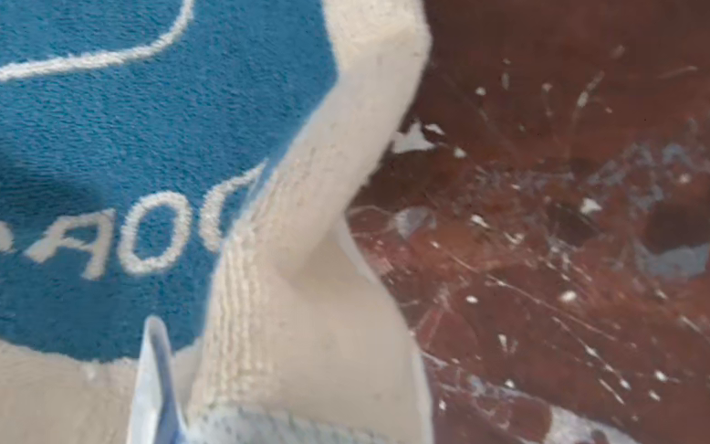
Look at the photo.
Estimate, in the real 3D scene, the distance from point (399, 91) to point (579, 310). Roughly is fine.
3 inches.
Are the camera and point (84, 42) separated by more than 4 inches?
Yep.
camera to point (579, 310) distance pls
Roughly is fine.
8 inches.
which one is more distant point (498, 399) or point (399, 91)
Point (498, 399).
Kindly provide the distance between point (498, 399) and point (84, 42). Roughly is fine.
6 inches.
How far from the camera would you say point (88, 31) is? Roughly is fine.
7 inches.
